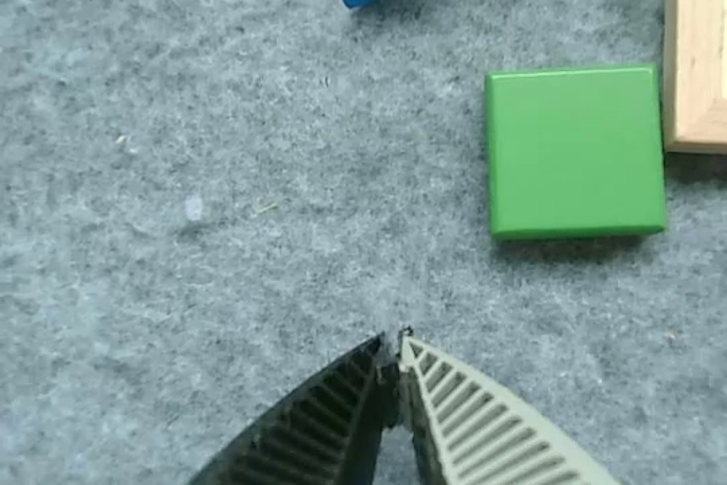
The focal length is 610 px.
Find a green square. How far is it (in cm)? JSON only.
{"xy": [574, 145], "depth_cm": 12.4}
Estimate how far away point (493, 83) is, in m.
0.127
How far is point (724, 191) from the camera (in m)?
0.131
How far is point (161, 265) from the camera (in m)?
0.139
